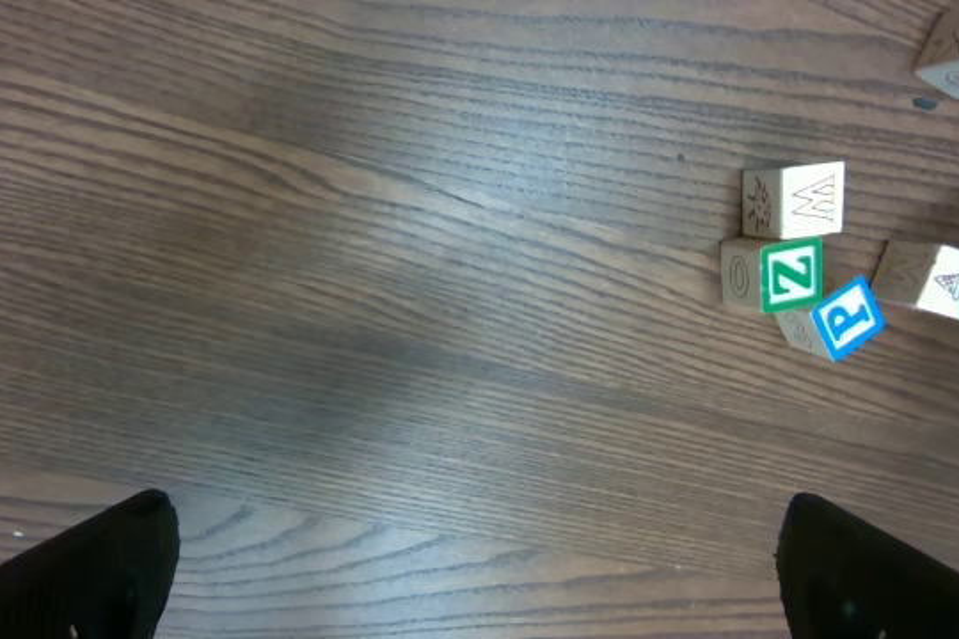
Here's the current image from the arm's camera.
1. Suppose the picture were reflected as in a mirror. Where would the whitish block at (x=931, y=274) sit relative to the gripper, right or left?
Options: left | right
left
2. Quick one, camera's view: which side of the whitish block at (x=931, y=274) is closer to the gripper, left or right?
Options: left | right
left
3. Assuming grippers parked at each side edge of the image and the closer one picks things up, will the left gripper pick up the cube at (x=792, y=196)?
Options: yes | no
no
